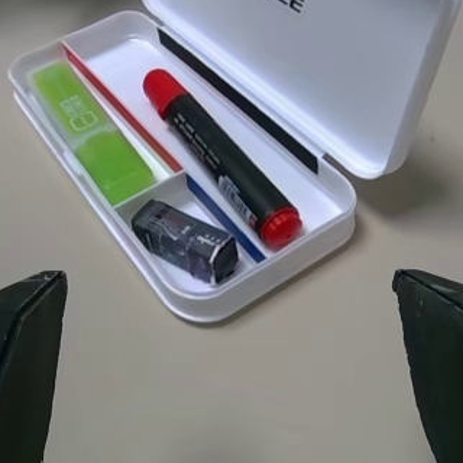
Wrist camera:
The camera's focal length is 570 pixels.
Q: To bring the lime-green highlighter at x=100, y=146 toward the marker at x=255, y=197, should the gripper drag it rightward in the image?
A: yes
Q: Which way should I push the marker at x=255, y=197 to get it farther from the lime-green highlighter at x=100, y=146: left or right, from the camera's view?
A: right
